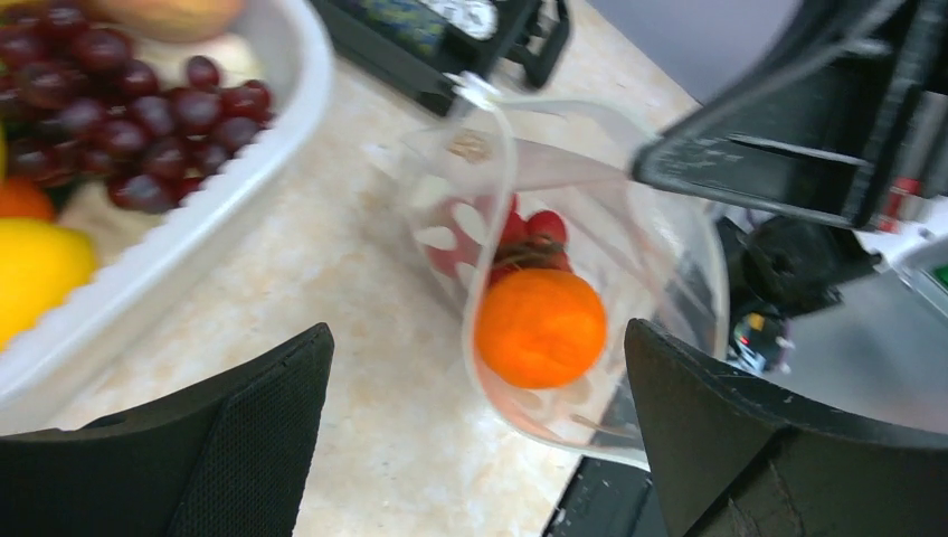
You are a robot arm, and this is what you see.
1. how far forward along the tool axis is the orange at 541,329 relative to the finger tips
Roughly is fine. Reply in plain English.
About 7 centimetres, forward only.
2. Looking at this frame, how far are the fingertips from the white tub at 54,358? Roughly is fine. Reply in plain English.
I estimate 16 centimetres.
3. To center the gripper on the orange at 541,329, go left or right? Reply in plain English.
Right.
